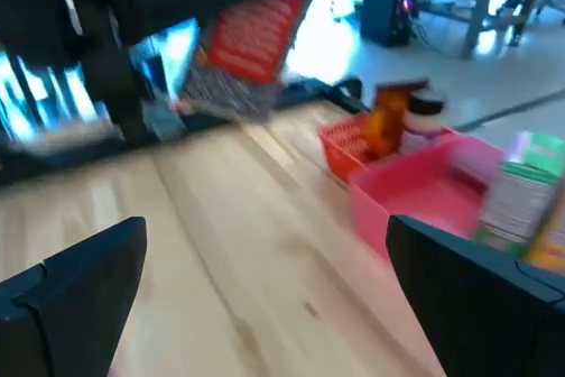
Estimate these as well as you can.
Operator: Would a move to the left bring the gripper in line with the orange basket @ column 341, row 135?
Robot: no
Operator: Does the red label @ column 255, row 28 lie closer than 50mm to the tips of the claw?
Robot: no
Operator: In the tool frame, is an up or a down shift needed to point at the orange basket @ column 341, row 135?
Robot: down
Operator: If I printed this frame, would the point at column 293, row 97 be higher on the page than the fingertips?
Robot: yes
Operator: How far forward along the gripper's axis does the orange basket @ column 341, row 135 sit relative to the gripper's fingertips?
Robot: 41.2cm
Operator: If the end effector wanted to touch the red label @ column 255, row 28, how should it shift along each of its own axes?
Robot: left 0.5cm, up 5.9cm and forward 5.7cm
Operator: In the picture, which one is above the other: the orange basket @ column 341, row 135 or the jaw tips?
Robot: the orange basket @ column 341, row 135
